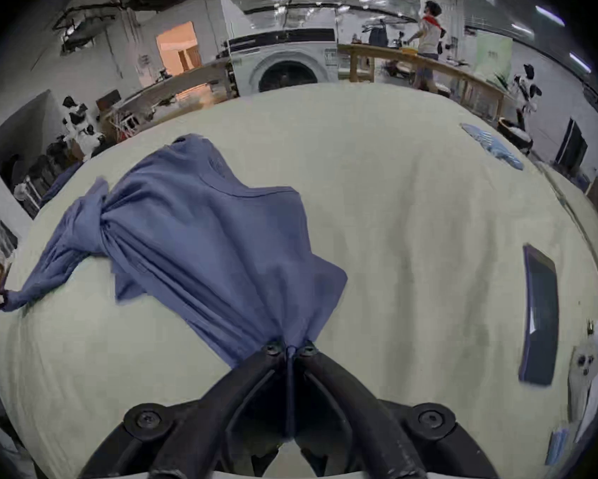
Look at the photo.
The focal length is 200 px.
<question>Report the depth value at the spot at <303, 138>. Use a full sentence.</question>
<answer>The spot at <303, 138> is at a depth of 29.4 cm.</answer>
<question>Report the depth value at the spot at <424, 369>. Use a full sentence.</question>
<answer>The spot at <424, 369> is at a depth of 10.3 cm.</answer>
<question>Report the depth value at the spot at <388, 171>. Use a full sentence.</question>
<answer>The spot at <388, 171> is at a depth of 22.7 cm.</answer>
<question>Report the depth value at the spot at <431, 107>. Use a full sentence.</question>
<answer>The spot at <431, 107> is at a depth of 43.1 cm.</answer>
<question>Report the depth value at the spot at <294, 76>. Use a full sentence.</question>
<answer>The spot at <294, 76> is at a depth of 95.0 cm.</answer>
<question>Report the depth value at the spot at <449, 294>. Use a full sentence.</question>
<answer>The spot at <449, 294> is at a depth of 13.2 cm.</answer>
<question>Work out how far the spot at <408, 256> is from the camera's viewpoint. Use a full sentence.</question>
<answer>The camera's distance to the spot at <408, 256> comes out to 15.6 cm.</answer>
